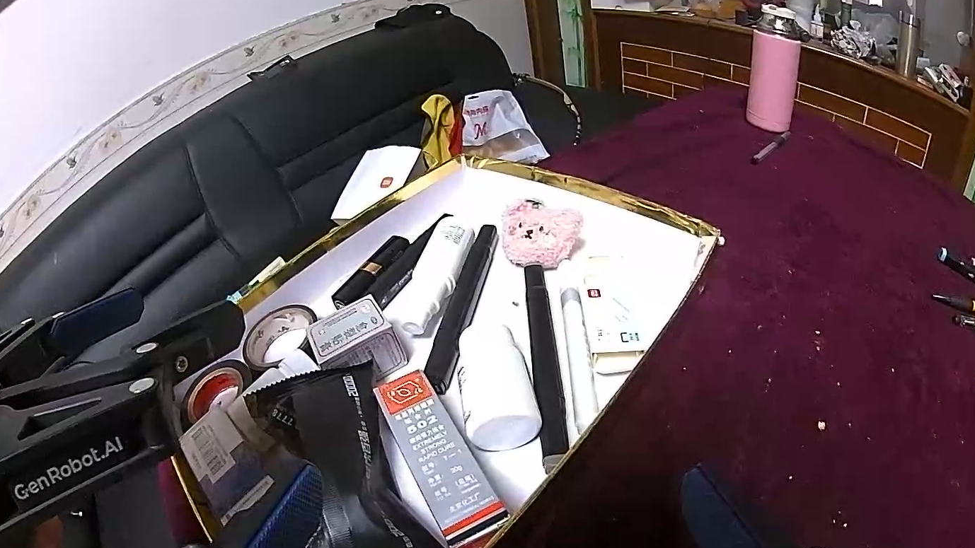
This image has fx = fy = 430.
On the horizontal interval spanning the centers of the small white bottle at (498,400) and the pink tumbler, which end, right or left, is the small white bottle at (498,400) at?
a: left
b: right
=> a
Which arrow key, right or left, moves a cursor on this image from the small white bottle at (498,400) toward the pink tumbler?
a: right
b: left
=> a
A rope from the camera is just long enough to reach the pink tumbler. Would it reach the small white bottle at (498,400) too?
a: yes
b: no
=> a
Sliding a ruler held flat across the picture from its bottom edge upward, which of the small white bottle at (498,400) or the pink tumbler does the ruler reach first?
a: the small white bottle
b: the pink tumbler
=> a
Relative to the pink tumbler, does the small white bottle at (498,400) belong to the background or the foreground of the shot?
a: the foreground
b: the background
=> a
